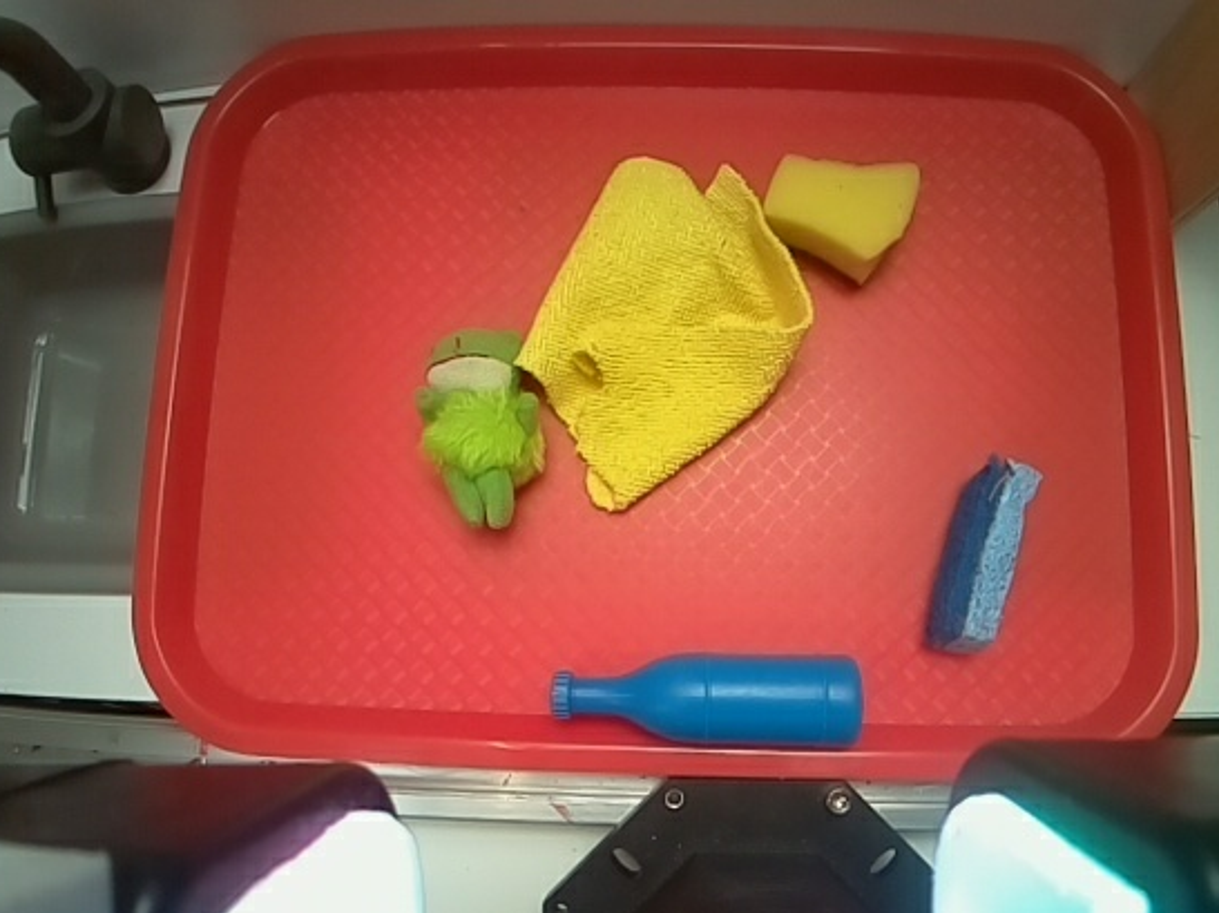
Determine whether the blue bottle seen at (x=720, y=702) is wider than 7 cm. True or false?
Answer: false
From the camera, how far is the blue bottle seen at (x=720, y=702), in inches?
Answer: 10.3 in
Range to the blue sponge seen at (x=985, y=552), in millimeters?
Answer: 263 mm
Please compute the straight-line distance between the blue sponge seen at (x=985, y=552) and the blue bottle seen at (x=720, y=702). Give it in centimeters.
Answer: 11.0 cm
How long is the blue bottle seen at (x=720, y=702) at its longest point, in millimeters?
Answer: 113 mm
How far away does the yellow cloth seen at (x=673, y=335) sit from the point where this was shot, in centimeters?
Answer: 29.4 cm
